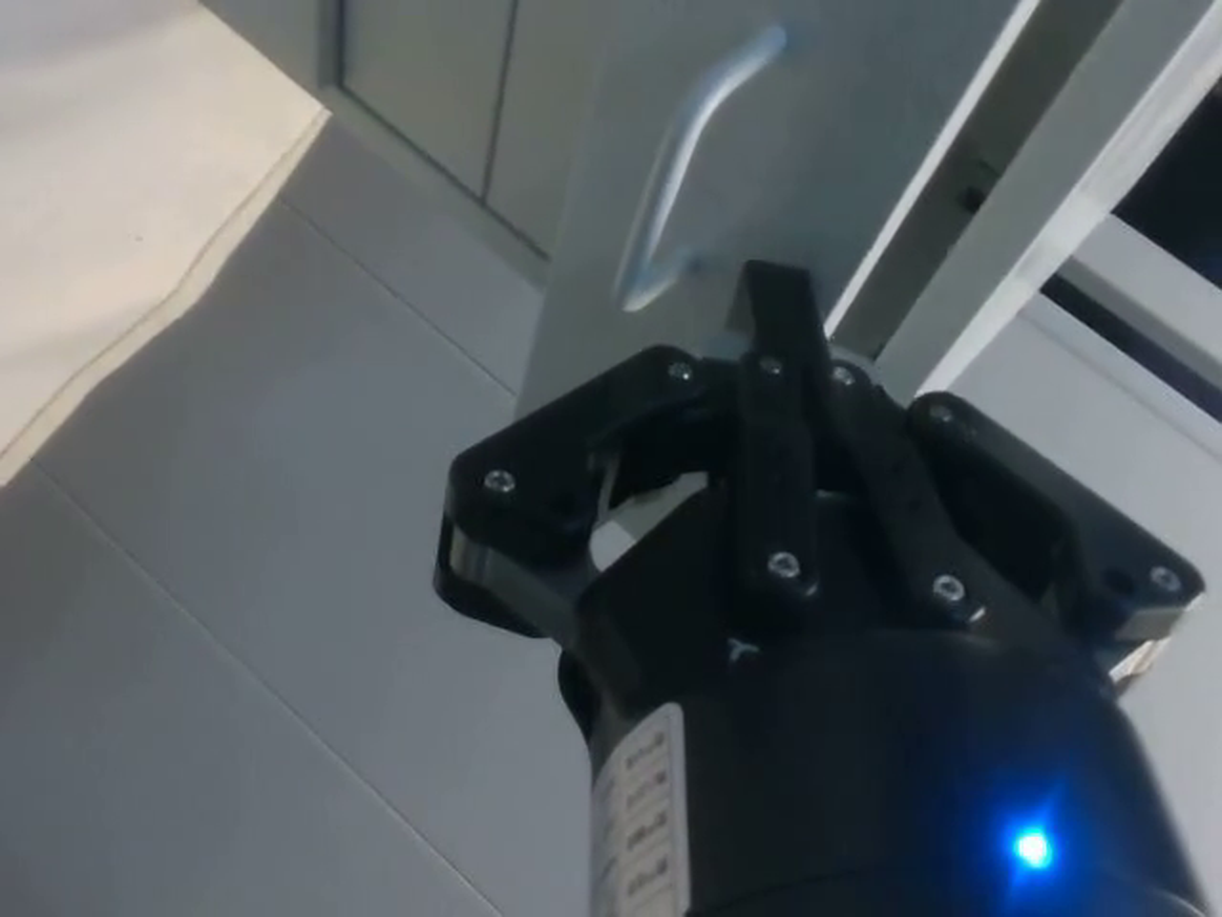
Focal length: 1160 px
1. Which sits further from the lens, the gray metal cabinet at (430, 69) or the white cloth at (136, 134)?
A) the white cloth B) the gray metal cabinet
A) the white cloth
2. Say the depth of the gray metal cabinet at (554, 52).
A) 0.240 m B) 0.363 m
B) 0.363 m
